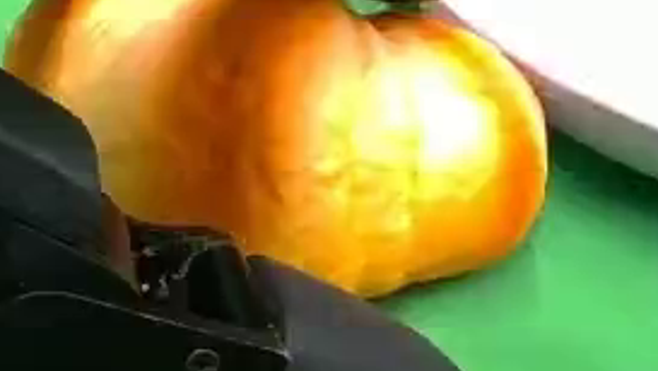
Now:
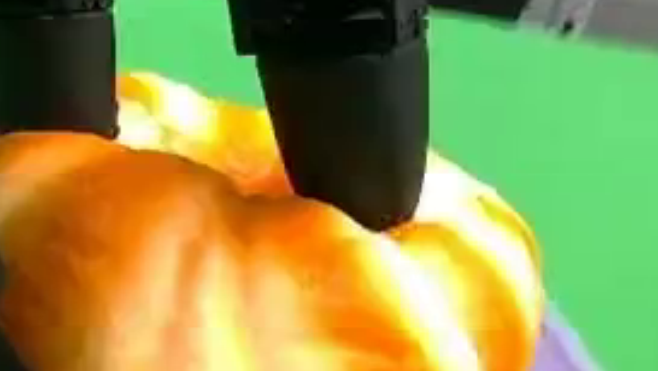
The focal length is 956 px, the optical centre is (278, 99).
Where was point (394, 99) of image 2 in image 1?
moved
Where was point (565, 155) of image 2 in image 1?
out of view
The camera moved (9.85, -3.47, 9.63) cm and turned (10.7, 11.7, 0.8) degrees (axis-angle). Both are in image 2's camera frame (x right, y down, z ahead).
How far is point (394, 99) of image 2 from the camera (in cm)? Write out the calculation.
In image 1: it moved, so can't triangulate
Depth by eye ≈ 13.5 cm
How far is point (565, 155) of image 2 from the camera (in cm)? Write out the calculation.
In image 1: out of view, so can't triangulate
Depth by eye ≈ 38.1 cm
